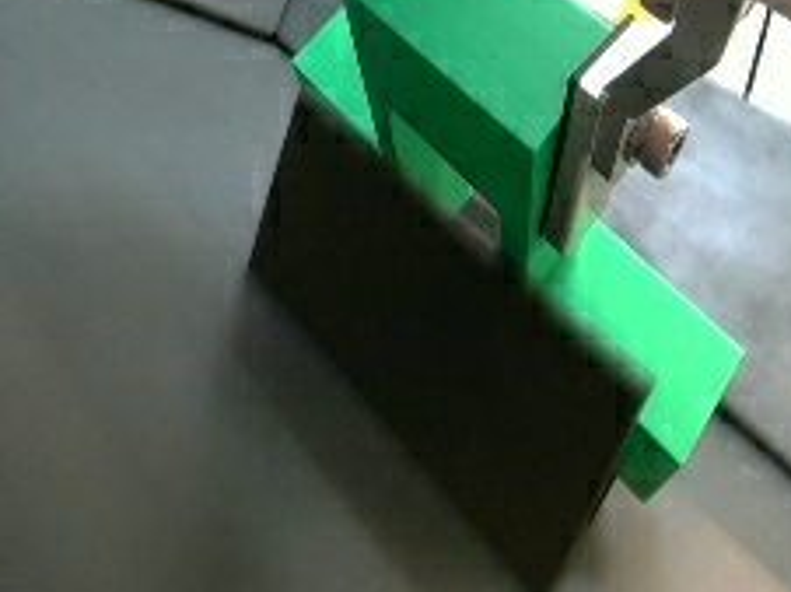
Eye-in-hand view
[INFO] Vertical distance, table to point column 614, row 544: 0 cm
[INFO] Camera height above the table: 8 cm
